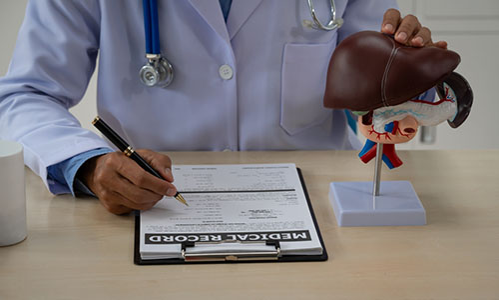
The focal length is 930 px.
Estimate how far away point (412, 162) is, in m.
1.340
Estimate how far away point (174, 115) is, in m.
1.414
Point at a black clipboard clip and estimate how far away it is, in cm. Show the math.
Position in the image: (232, 254)
Endpoints: (181, 253), (279, 251)
Span in pixels = √((279 - 181)² + (253 - 251)²) = 98 px
Physical span ≈ 11.1 cm
Depth = focal length × physical span / span in pixels = 930 × 11.1 / 98 = 105.3 cm
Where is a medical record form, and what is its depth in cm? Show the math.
Position in the image: (231, 212)
Endpoints: (141, 220), (310, 208)
Span in pixels = √((310 - 141)² + (220 - 208)²) = 169 px
Physical span ≈ 20.8 cm
Depth = focal length × physical span / span in pixels = 930 × 20.8 / 169 = 114.5 cm
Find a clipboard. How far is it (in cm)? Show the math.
Position in the image: (240, 256)
Endpoints: (134, 256), (321, 240)
Span in pixels = √((321 - 134)² + (256 - 240)²) = 188 px
Physical span ≈ 21.3 cm
Depth = focal length × physical span / span in pixels = 930 × 21.3 / 188 = 105.4 cm
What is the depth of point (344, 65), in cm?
109.4
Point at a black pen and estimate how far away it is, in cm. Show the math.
Position in the image: (129, 150)
Endpoints: (94, 119), (188, 205)
Span in pixels = √((188 - 94)² + (205 - 119)²) = 127 px
Physical span ≈ 15.6 cm
Depth = focal length × physical span / span in pixels = 930 × 15.6 / 127 = 114.2 cm
